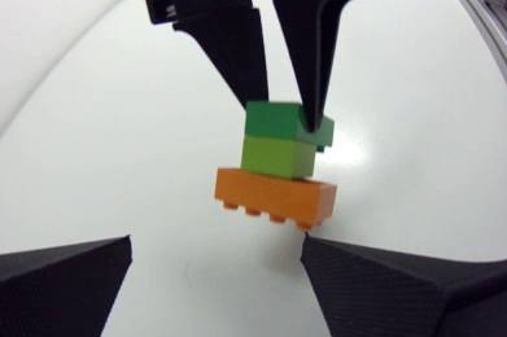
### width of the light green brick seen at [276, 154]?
around 1.9 centimeters

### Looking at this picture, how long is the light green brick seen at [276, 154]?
around 4.0 centimeters

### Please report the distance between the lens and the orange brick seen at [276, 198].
around 14.6 centimeters

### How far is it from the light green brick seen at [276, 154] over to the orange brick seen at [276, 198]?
around 2.2 centimeters

